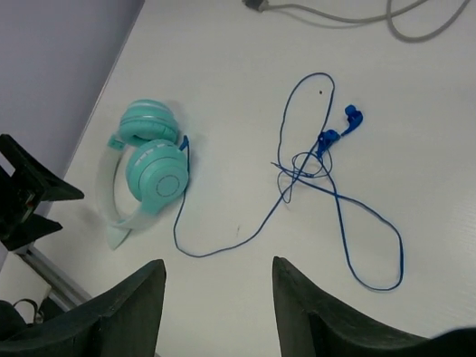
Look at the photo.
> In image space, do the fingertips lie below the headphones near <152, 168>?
Yes.
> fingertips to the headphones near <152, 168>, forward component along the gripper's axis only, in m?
0.259m more.
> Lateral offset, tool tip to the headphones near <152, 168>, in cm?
9.2cm to the left to line up with the headphones near <152, 168>.
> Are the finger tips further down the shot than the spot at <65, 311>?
No.
